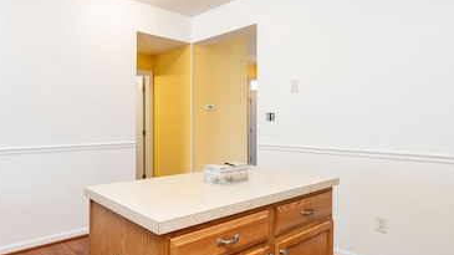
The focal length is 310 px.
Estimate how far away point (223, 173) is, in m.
1.601
